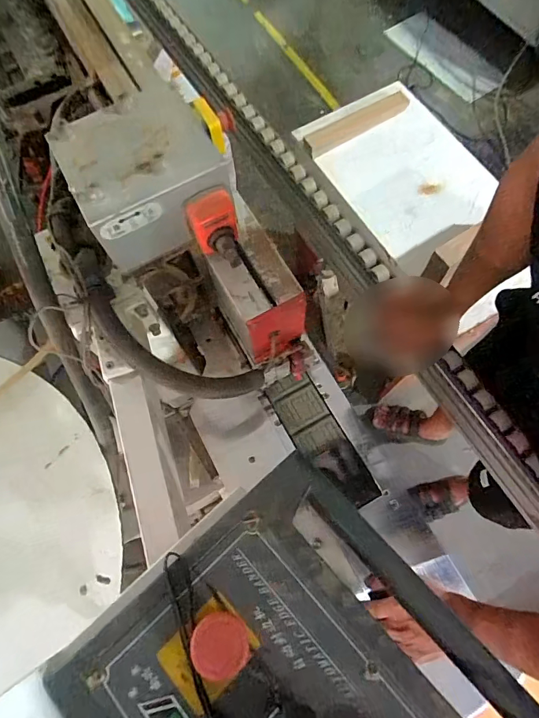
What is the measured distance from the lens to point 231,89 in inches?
37.74

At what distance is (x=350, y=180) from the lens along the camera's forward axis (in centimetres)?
103.2

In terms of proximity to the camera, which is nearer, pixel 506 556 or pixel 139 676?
pixel 139 676

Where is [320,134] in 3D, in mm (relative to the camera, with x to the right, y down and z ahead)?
(129, -566, 1055)

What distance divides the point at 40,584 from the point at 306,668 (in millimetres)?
512

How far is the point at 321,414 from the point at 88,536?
42.0cm

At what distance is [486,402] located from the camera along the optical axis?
0.717 meters

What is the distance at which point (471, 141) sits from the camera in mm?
2039

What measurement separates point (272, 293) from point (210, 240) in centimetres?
9.5

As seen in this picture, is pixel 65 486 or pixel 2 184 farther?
pixel 65 486

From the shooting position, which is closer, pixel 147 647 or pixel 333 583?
pixel 147 647

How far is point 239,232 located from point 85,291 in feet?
0.677

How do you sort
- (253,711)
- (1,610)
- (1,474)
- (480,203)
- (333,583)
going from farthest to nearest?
(480,203) > (1,474) > (1,610) > (333,583) > (253,711)

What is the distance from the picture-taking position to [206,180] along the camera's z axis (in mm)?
454

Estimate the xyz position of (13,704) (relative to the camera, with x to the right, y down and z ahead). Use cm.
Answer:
(-16.2, 21.9, 26.4)

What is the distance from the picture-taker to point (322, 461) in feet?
2.193

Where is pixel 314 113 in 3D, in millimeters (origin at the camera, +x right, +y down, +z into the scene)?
(260, -1408, 2395)

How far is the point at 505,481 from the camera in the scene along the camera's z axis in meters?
0.749

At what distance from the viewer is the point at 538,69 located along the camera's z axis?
1.936m

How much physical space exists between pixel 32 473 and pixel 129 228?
1.557ft

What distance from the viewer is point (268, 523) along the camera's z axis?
1.158 ft

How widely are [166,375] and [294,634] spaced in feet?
0.981

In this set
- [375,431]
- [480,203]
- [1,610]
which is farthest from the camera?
[375,431]
